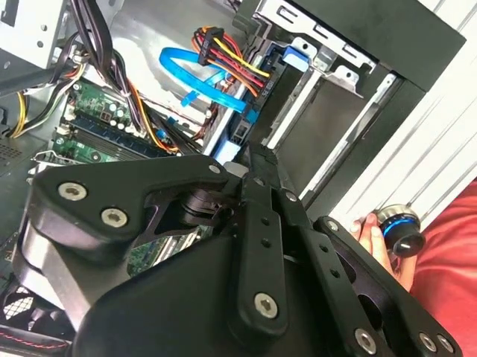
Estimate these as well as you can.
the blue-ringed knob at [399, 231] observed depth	0.418 metres.
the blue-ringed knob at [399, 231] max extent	0.078 metres.
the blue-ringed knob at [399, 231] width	0.055 metres.
